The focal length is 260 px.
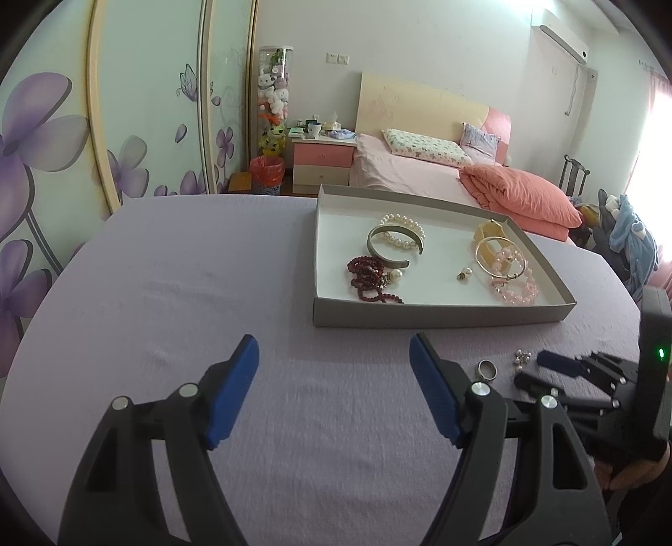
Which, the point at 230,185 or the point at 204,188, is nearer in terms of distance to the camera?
the point at 204,188

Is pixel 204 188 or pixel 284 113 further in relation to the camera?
pixel 284 113

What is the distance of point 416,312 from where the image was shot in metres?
0.20

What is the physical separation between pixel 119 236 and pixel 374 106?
2.03 meters

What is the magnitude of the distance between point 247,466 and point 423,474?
11.5cm

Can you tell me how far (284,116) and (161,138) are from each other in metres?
1.21

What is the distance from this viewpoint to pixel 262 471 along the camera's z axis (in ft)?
0.40

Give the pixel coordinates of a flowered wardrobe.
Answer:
(63, 147)

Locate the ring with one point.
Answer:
(487, 370)

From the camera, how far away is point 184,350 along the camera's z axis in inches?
6.91

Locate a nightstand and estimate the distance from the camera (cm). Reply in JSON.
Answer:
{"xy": [323, 162], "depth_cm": 177.8}

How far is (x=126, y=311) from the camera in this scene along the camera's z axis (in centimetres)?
19.0

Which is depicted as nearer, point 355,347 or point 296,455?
point 296,455

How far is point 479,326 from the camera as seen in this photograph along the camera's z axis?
8.78 inches

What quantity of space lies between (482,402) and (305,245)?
0.822 ft

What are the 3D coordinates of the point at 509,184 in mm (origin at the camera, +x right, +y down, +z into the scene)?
(878, -454, 1026)

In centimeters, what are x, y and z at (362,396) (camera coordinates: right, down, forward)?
(2.0, 8.7, 17.0)

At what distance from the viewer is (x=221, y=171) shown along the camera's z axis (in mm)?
1437

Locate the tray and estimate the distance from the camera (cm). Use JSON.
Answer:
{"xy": [441, 313], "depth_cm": 20.2}

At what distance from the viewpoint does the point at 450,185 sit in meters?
1.37

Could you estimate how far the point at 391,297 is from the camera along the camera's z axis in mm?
238

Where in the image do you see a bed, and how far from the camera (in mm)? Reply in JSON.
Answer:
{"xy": [420, 168], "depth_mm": 1474}
